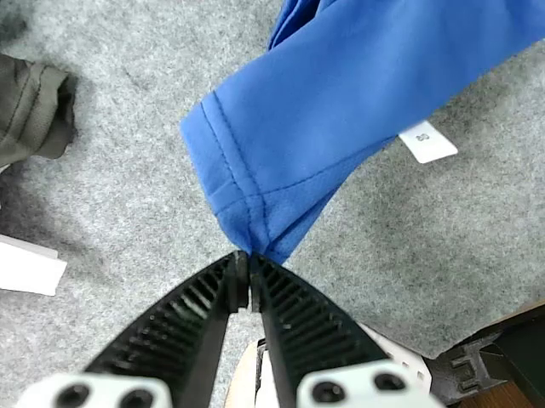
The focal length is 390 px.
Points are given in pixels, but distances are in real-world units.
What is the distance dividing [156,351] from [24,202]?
0.647 feet

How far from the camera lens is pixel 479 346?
0.228 m

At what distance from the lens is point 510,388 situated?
9.11 inches

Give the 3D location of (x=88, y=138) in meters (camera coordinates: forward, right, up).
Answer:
(0.225, -0.101, 0.035)

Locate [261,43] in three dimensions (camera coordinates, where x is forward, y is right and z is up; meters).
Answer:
(0.205, -0.001, 0.083)

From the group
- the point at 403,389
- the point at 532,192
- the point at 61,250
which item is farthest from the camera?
the point at 61,250

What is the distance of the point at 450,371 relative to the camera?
23.4 cm

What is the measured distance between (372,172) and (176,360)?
0.162 m

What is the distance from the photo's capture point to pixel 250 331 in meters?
0.239

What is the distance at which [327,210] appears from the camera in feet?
0.728

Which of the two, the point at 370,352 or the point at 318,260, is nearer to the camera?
the point at 370,352

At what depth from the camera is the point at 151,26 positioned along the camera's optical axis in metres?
0.208

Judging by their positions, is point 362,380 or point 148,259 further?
point 148,259

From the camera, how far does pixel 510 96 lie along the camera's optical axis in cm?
20.1

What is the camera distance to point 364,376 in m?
0.075

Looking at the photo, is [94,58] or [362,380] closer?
[362,380]

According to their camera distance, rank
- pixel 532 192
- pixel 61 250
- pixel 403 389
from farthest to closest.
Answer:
1. pixel 61 250
2. pixel 532 192
3. pixel 403 389

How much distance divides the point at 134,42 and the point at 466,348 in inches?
10.15

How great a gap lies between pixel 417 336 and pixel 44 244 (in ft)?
0.770

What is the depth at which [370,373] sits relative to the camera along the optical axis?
7.6 cm

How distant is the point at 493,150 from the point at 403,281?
8.7 centimetres

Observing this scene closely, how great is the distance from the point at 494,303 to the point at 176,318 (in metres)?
0.202

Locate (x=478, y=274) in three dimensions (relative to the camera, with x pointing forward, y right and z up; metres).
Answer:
(0.221, 0.123, -0.042)
